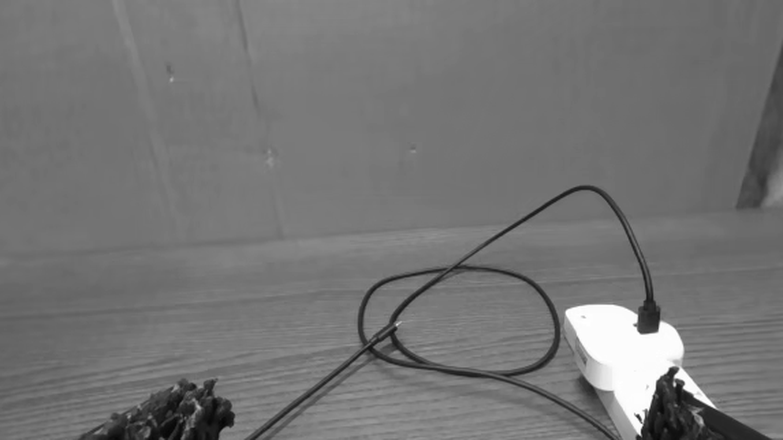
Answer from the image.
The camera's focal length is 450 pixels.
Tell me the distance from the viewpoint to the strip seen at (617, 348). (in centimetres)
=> Approximately 30.0 centimetres.
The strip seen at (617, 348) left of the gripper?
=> nope
